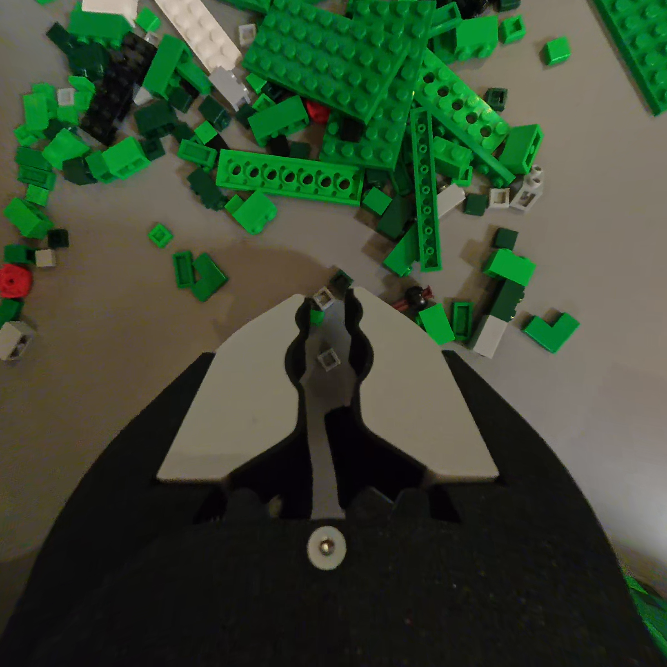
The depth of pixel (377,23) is 4.9 inches.
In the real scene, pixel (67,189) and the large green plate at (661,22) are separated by 10.3 inches, point to point.
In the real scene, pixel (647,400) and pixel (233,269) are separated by 7.3 inches, point to point.
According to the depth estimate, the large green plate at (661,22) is 4.8 inches from the camera.
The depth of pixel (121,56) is 5.4 inches.
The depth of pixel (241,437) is 2.8 inches.
